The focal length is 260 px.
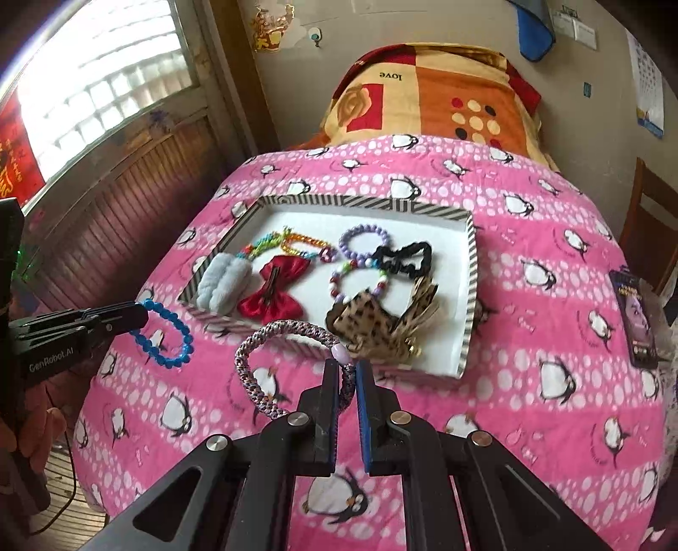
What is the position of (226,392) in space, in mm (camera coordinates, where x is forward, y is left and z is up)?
(243, 119, -96)

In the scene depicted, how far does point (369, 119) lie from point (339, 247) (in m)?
0.363

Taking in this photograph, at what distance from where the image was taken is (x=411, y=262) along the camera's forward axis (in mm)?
305

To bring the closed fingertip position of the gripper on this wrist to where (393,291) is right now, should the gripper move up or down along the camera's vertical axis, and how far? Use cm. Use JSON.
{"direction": "up", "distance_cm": 4.7}

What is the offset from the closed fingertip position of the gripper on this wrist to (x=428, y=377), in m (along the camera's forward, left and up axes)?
(0.067, -0.069, -0.025)

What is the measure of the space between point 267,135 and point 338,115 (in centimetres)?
35.1

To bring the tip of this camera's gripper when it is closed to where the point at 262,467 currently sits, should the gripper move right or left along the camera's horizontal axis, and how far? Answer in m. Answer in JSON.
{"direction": "left", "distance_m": 0.022}

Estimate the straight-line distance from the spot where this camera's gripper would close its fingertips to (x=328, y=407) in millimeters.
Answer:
43

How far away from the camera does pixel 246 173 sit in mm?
514

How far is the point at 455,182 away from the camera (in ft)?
1.227

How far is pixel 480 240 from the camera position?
31.2cm

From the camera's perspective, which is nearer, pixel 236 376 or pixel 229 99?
pixel 236 376

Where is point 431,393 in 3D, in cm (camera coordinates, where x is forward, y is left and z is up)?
(21.3, -8.0, -8.2)

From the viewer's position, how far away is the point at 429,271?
28.6cm

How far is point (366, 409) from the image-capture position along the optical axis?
8.5 centimetres

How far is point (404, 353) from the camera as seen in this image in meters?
0.221

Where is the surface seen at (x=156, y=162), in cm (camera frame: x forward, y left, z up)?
(43.8, 43.5, 32.7)

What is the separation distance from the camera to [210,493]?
4.5cm

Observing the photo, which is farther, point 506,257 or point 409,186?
point 409,186

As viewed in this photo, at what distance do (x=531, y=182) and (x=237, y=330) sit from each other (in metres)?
0.525

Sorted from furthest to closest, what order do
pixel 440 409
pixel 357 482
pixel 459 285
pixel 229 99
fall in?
pixel 229 99 > pixel 459 285 > pixel 440 409 > pixel 357 482

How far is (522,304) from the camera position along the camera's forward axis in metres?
0.246

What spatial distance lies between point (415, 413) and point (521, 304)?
0.568 ft

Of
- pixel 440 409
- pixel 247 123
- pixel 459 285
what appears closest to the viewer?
pixel 440 409

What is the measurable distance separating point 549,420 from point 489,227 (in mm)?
268

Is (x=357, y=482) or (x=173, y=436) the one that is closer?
(x=357, y=482)

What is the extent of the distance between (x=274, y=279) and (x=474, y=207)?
0.312m
